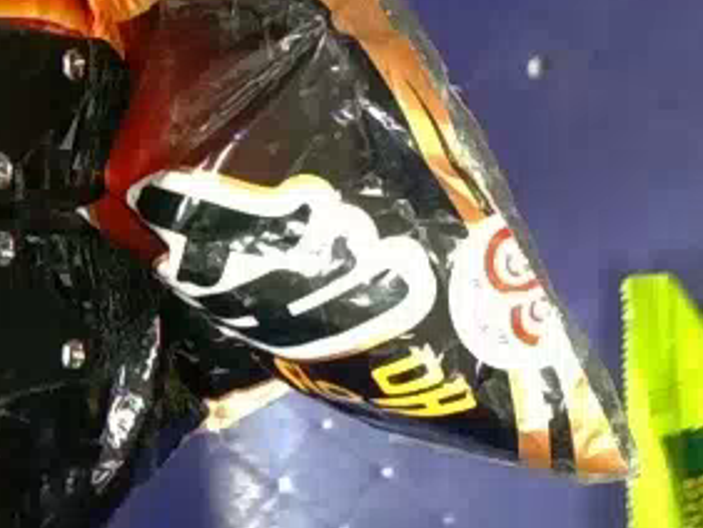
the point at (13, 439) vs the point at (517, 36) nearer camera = point at (13, 439)
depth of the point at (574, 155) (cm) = 21
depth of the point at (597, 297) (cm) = 21
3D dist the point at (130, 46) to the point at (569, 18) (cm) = 11
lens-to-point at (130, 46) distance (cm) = 14
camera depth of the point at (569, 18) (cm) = 21
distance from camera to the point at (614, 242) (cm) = 21
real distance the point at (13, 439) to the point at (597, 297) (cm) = 12
